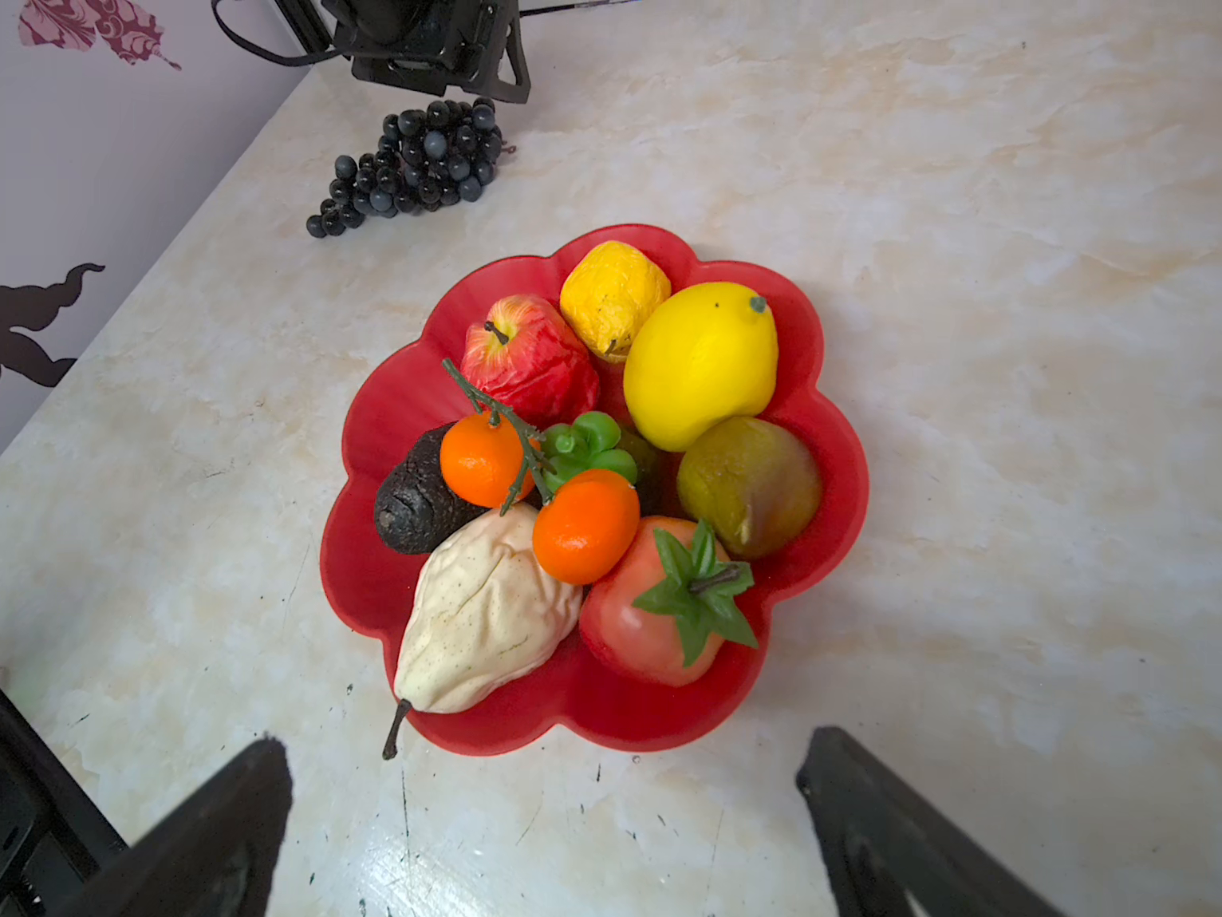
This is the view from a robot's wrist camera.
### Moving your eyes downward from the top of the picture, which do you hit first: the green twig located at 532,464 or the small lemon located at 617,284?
The small lemon

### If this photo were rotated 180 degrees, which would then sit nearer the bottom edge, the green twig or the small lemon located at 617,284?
The small lemon

